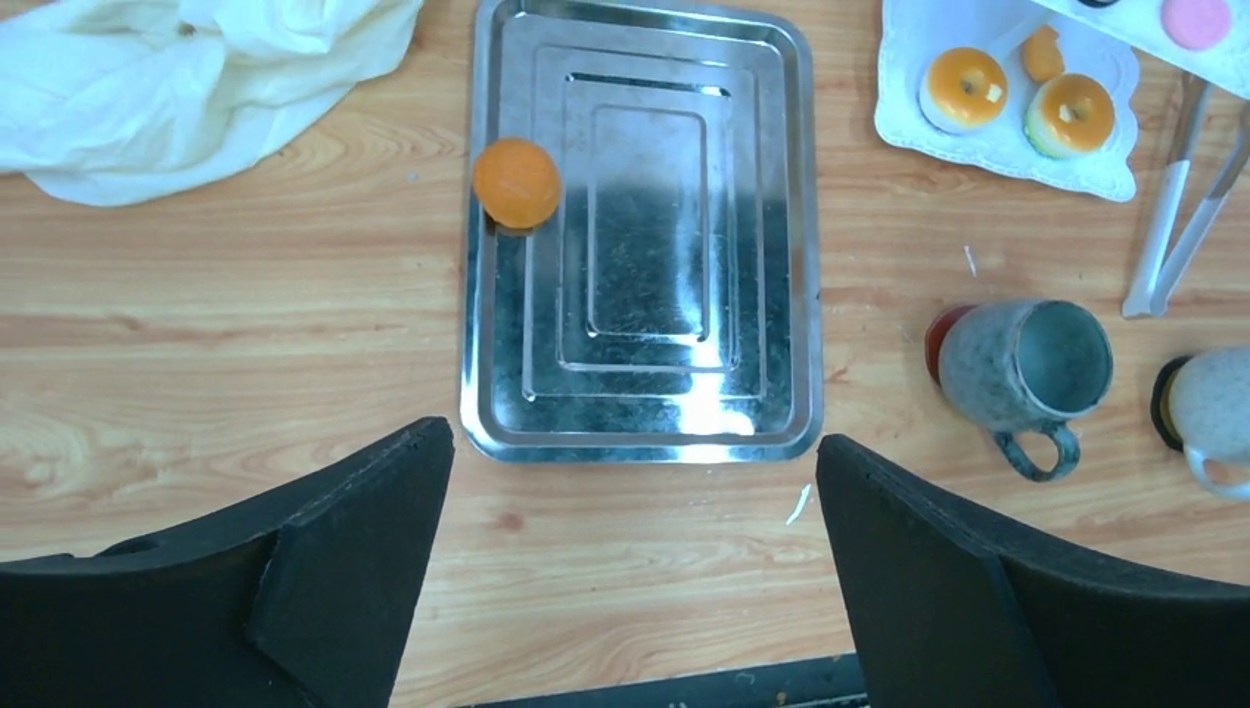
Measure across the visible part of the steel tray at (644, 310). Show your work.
Real size ≈ 25.9 cm
Edges: (468, 231), (817, 231)
Size in pixels = 817 - 468 = 349 px
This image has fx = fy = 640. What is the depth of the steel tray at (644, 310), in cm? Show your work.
Distance from the camera = focal length × real size / size in pixels = 640 × 25.9 / 349 = 47.5 cm
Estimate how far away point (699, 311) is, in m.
0.47
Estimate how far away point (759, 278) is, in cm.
48.2
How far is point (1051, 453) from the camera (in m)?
0.51
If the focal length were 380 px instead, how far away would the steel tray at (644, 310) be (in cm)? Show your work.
Distance from the camera = focal length × real size / size in pixels = 380 × 25.9 / 349 = 28.2 cm
